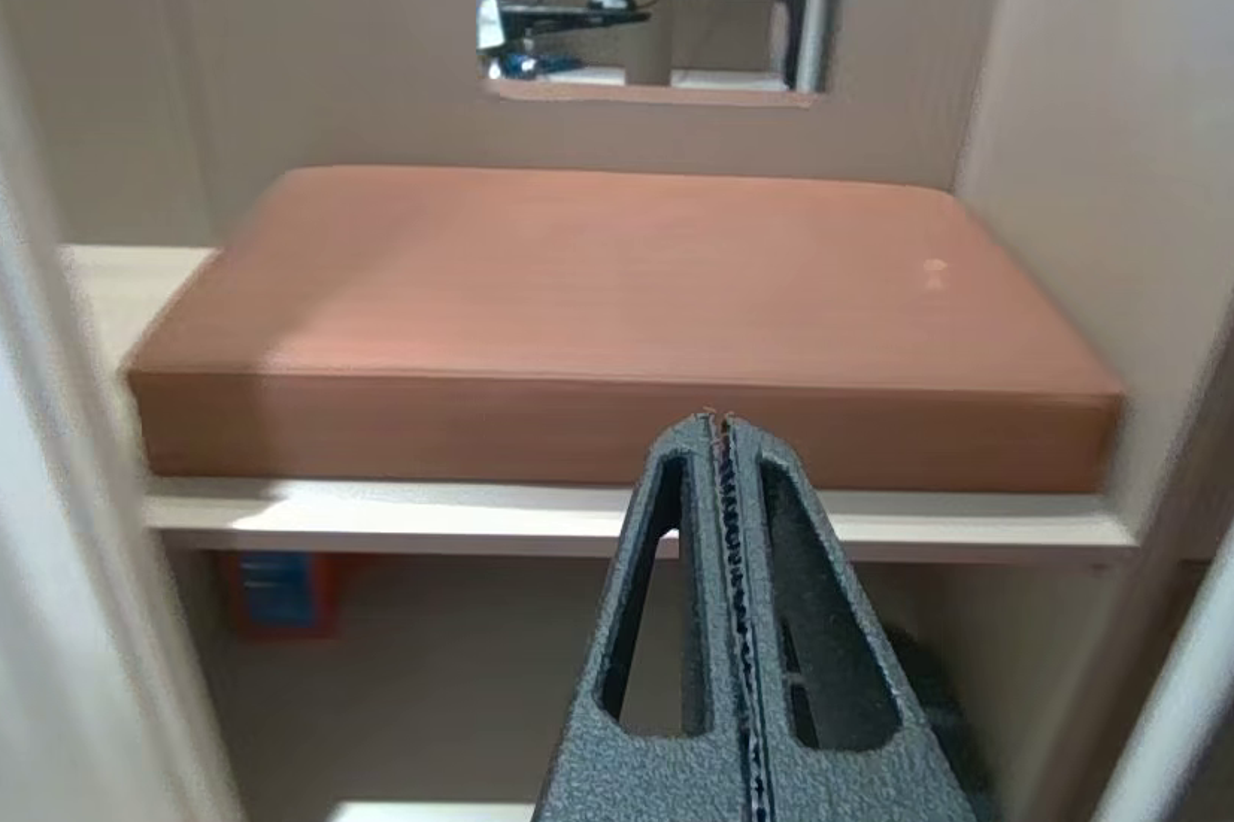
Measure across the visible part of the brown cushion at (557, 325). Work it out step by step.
True size ≈ 67.5 cm
Endpoints: (158, 318), (1080, 336)
Apparent size = √((1080 − 158)² + (336 − 318)²) = 922 px
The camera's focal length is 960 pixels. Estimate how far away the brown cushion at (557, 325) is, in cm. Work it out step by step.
Depth = focal length × true size / apparent size = 960 × 67.5 / 922 = 70.3 cm
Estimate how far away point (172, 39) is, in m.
0.917
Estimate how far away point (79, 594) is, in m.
0.546
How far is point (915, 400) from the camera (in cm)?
65.1
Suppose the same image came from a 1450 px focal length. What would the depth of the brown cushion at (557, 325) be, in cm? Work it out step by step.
Depth = focal length × true size / apparent size = 1450 × 67.5 / 922 = 106.2 cm
